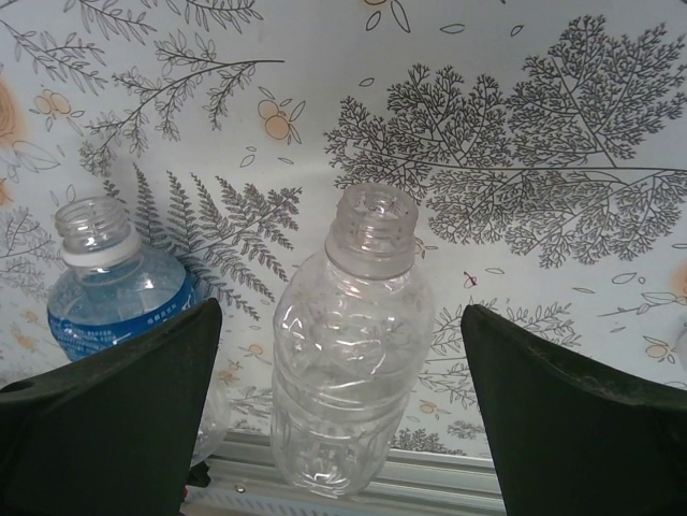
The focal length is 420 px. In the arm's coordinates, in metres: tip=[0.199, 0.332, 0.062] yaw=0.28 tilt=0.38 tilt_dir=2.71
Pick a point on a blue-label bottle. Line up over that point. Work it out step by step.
Blue-label bottle: at (119, 291)
Spot straight below the gripper: (374, 237)
Error right in the image: about -0.105 m
Error up in the image: about -0.020 m
Image right, in the arm's axes = (cos(yaw), sin(yaw)) = (cos(0.28), sin(0.28)) = (0.961, 0.276)
Image up, in the arm's axes = (-sin(yaw), cos(yaw)) = (-0.276, 0.961)
Move = error right * image right + error up * image up = -0.105 * (0.961, 0.276) + (-0.020) * (-0.276, 0.961) = (-0.095, -0.048) m
New position = tip + move = (0.199, 0.332) + (-0.095, -0.048) = (0.104, 0.284) m
Length of the move = sqrt((-0.095)^2 + (-0.048)^2) = 0.106 m
Lined up to begin with (within 0.02 m)? 0.106 >= 0.02, so no
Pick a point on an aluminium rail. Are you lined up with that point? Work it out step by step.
Aluminium rail: at (429, 473)
Spot straight below the gripper: (374, 237)
Error right in the image: about 0.047 m
Error up in the image: about -0.184 m
Image right, in the arm's axes = (cos(yaw), sin(yaw)) = (cos(0.28), sin(0.28)) = (0.961, 0.276)
Image up, in the arm's axes = (-sin(yaw), cos(yaw)) = (-0.276, 0.961)
Move = error right * image right + error up * image up = 0.047 * (0.961, 0.276) + (-0.184) * (-0.276, 0.961) = (0.096, -0.164) m
New position = tip + move = (0.199, 0.332) + (0.096, -0.164) = (0.295, 0.168) m
Length of the move = sqrt(0.096^2 + (-0.164)^2) = 0.190 m
Lined up (within 0.02 m)? 0.190 >= 0.02, so no
